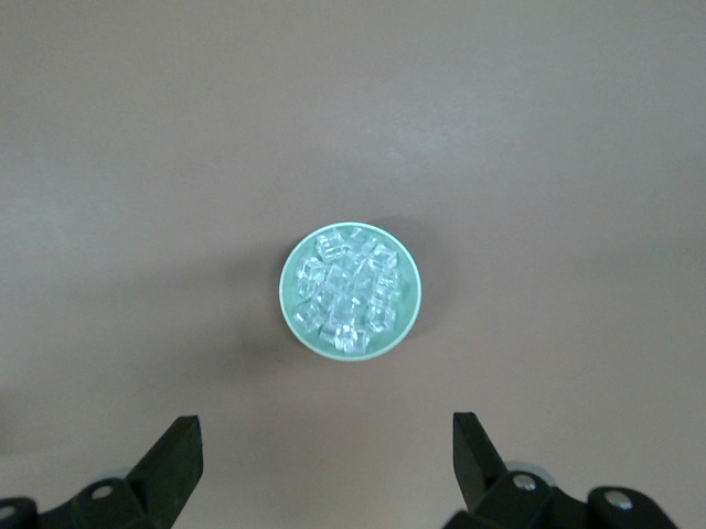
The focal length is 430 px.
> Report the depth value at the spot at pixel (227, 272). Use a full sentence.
The depth of the spot at pixel (227, 272) is 45.2 cm.
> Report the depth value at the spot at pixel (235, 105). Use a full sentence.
The depth of the spot at pixel (235, 105) is 42.2 cm.
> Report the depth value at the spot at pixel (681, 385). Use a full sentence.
The depth of the spot at pixel (681, 385) is 46.8 cm.
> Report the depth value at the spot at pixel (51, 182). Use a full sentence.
The depth of the spot at pixel (51, 182) is 43.7 cm.
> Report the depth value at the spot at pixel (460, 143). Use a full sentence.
The depth of the spot at pixel (460, 143) is 42.6 cm.
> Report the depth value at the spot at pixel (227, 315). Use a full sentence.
The depth of the spot at pixel (227, 315) is 46.0 cm.
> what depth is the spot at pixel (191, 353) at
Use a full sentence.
In camera coordinates, the spot at pixel (191, 353) has a depth of 46.9 cm.
